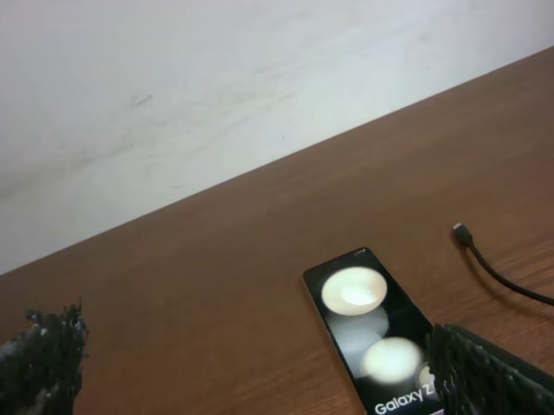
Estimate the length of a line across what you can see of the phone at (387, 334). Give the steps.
Real size ≈ 7.0 cm
Opposite edges: (341, 358), (424, 317)
Size in pixels = √((424 - 341)² + (358 - 317)²) = 93 px
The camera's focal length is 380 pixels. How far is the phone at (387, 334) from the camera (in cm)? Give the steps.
Distance = focal length · real size / size in pixels = 380 · 7.0 / 93 = 28.6 cm
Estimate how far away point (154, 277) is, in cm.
46.3
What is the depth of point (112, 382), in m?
0.34
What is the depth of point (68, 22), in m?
0.49
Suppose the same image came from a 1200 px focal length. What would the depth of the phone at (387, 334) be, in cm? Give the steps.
Distance = focal length · real size / size in pixels = 1200 · 7.0 / 93 = 90.3 cm
